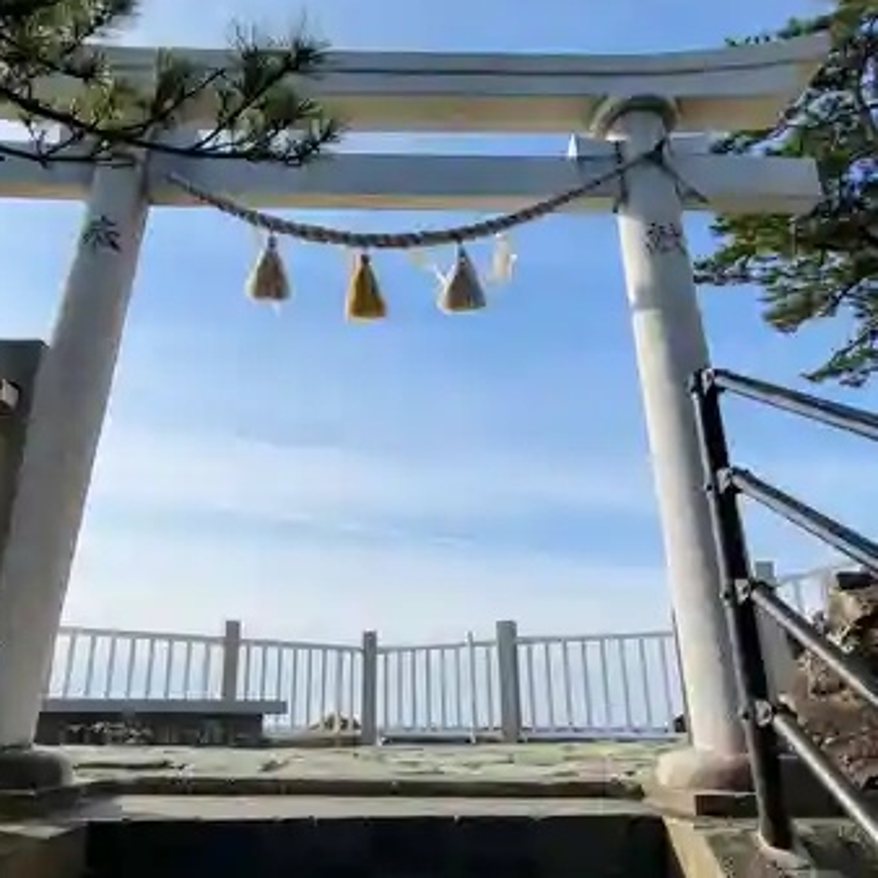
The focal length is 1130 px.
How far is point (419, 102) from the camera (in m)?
4.58
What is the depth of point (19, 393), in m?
2.80
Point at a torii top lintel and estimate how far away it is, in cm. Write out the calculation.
Location: (520, 84)
Edge pixels: (6, 115), (816, 68)
Size in the image = sqrt((816 - 6)^2 + (115 - 68)^2) = 811 px
True size ≈ 325.7 cm
Distance from the camera = focal length * true size / size in the image = 1130 * 325.7 / 811 = 453.8 cm
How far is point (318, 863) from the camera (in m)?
2.78
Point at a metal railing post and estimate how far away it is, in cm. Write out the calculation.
Location: (744, 616)
Edge pixels: (702, 372), (780, 845)
Size in the image = sqrt((780 - 702)^2 + (845 - 372)^2) = 479 px
True size ≈ 105.6 cm
Distance from the camera = focal length * true size / size in the image = 1130 * 105.6 / 479 = 249.1 cm
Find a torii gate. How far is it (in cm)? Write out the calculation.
Location: (427, 185)
Edge pixels: (37, 403), (816, 177)
Size in the image = sqrt((816 - 37)^2 + (403 - 177)^2) = 811 px
True size ≈ 303.0 cm
Distance from the camera = focal length * true size / size in the image = 1130 * 303.0 / 811 = 422.2 cm
